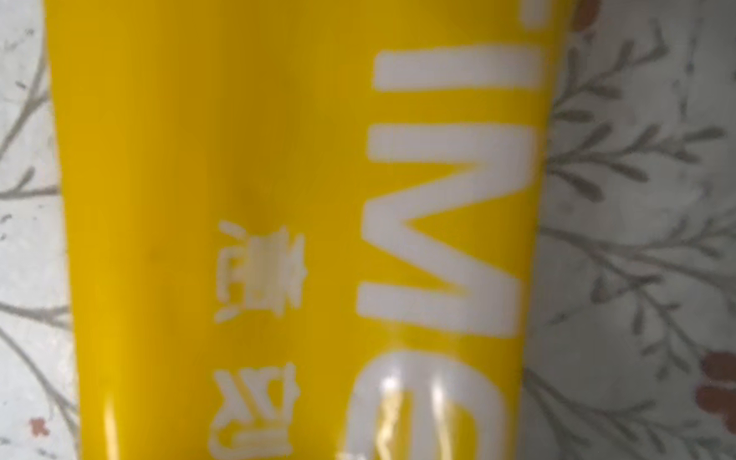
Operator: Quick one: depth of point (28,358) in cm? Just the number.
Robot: 10
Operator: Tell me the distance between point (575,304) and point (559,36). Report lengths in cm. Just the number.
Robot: 4
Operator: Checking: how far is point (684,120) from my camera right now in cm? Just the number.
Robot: 9
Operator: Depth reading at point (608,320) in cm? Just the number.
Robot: 10
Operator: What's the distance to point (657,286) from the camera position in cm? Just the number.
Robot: 10
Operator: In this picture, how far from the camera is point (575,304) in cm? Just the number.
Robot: 10
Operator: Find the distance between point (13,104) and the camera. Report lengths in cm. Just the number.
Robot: 9
